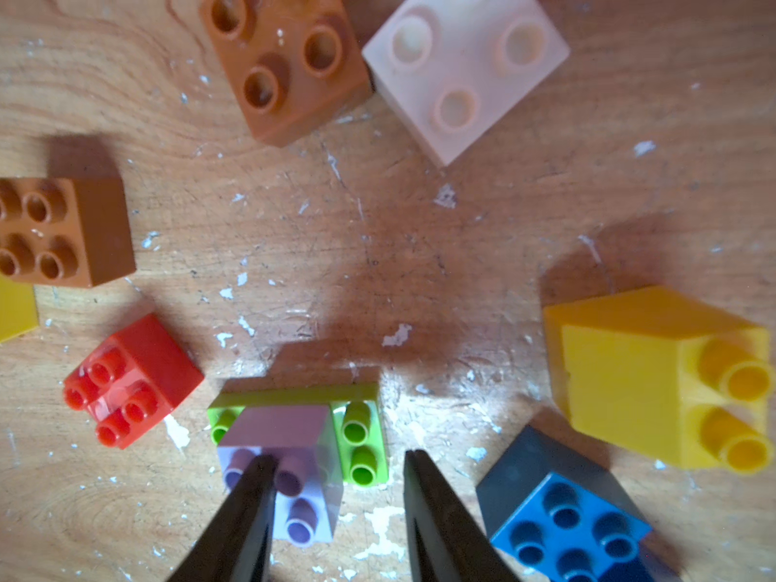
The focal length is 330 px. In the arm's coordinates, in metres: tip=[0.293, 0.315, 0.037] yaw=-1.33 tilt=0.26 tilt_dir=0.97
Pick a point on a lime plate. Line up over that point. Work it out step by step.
Lime plate: at (360, 438)
Spot straight below the gripper: (347, 443)
Offset right in the picture ≈ 0.004 m
Offset up in the picture ≈ 0.000 m
Picture right, in the arm's axes = (cos(yaw), sin(yaw)) = (cos(-1.33), sin(-1.33)) = (0.238, -0.971)
Picture up, in the arm's axes = (-sin(yaw), cos(yaw)) = (0.971, 0.238)
Move = offset right * picture right + offset up * picture up = 0.004 * (0.238, -0.971) + 0.000 * (0.971, 0.238) = (0.001, -0.004) m
New position = tip + move = (0.293, 0.315) + (0.001, -0.004) = (0.294, 0.311) m
Distance to move = sqrt(0.001^2 + (-0.004)^2) = 0.004 m
Already lined up (within 0.02 m)? 0.004 < 0.02, so yes
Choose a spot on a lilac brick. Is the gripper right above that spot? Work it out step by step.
Lilac brick: at (282, 428)
Spot straight below the gripper: (347, 443)
Offset right in the picture ≈ -0.019 m
Offset up in the picture ≈ 0.007 m
Picture right, in the arm's axes = (cos(yaw), sin(yaw)) = (cos(-1.33), sin(-1.33)) = (0.238, -0.971)
Picture up, in the arm's axes = (-sin(yaw), cos(yaw)) = (0.971, 0.238)
Move = offset right * picture right + offset up * picture up = -0.019 * (0.238, -0.971) + 0.007 * (0.971, 0.238) = (0.002, 0.020) m
New position = tip + move = (0.293, 0.315) + (0.002, 0.020) = (0.295, 0.335) m
Distance to move = sqrt(0.002^2 + 0.020^2) = 0.02010 m
Lined up (within 0.02 m)? 0.02010 >= 0.02, so no
